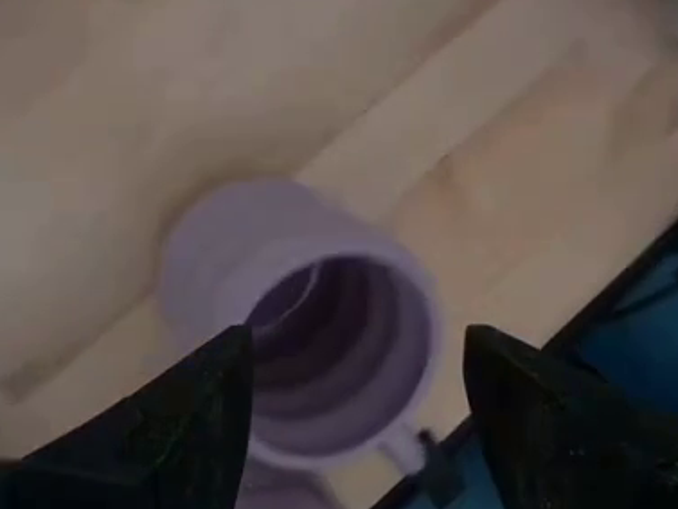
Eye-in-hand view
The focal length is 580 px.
The estimated distance from the surface at [475, 207] to the surface at [63, 101] is 22 cm.
The surface at [623, 414] and the surface at [579, 299] sit about 34 cm from each other.
In this photo, of the surface at [579, 299] and the surface at [180, 67], the more distant one is the surface at [579, 299].
